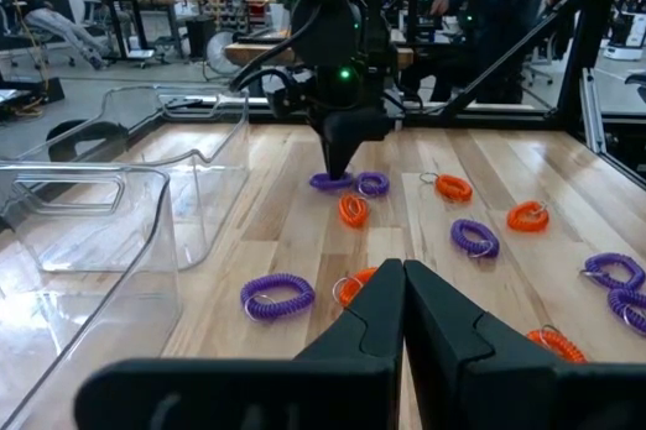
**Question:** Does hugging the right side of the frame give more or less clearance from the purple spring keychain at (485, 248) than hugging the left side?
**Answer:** Less.

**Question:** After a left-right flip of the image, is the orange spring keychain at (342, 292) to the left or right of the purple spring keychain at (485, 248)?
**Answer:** Right.

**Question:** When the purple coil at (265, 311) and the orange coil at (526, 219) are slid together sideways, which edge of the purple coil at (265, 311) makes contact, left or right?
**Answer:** Right.

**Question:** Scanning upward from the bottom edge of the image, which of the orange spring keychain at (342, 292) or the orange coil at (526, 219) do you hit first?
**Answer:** The orange spring keychain.

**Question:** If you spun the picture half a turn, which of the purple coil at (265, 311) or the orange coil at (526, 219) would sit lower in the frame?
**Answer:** The orange coil.

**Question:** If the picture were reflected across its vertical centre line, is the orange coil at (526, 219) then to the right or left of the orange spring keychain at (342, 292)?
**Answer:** Left.

